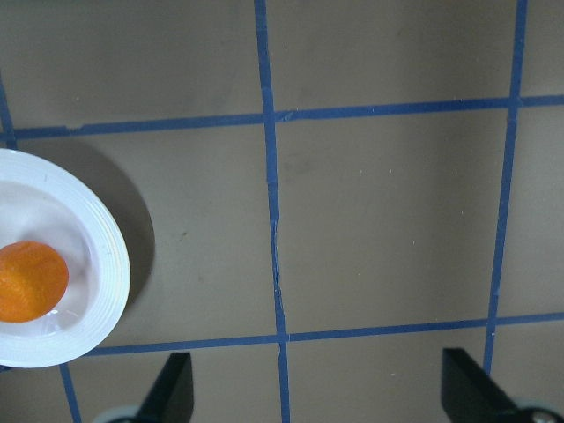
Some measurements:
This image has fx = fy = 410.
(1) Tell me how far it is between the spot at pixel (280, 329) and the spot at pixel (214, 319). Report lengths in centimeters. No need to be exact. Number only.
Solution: 7
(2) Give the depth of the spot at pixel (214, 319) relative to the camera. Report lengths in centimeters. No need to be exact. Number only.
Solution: 45
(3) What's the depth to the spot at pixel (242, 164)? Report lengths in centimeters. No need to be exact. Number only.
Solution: 40
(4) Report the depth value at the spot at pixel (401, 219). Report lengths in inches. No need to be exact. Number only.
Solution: 17
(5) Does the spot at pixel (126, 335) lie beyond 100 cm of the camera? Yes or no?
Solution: No
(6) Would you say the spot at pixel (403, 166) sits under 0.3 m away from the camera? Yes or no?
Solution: No
